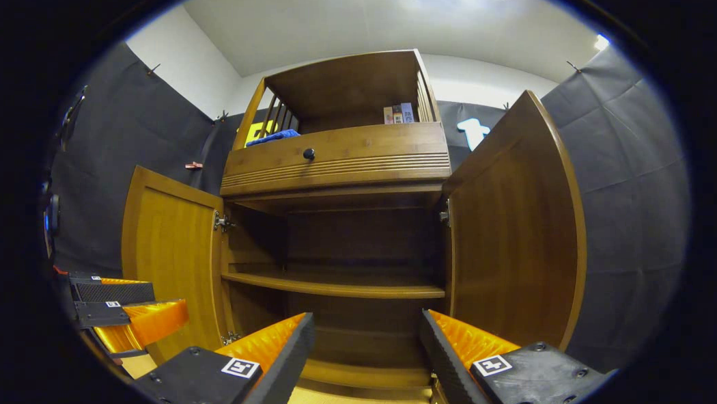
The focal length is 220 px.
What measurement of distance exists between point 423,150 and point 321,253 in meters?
0.500

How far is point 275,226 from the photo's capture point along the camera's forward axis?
67.7 centimetres

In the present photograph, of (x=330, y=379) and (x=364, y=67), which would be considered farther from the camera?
(x=364, y=67)

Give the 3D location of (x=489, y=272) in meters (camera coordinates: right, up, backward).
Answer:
(0.152, -0.091, -0.210)

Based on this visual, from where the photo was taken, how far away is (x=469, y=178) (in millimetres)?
275

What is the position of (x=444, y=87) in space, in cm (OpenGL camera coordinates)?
(68.5, 106.5, -146.2)

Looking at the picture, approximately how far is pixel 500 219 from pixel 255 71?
277.5 centimetres

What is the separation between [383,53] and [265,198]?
0.661 m

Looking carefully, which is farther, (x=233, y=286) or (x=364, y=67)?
(x=364, y=67)

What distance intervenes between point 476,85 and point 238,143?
1892 millimetres

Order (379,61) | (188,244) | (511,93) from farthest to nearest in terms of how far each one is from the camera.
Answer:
(511,93) > (379,61) > (188,244)

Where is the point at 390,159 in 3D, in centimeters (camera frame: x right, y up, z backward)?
(6.3, 9.5, -42.2)

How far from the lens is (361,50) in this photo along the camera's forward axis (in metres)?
1.734

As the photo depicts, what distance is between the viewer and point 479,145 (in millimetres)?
229

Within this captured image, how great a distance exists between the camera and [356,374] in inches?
14.96

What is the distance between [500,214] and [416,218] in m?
0.507

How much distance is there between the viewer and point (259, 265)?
56.4 centimetres

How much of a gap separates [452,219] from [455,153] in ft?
2.604

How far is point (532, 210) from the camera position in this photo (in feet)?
0.448

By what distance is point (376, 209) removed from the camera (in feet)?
2.332

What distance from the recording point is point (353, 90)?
2.661 feet

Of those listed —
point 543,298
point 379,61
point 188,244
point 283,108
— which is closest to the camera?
point 543,298

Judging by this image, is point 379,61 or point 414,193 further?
point 379,61
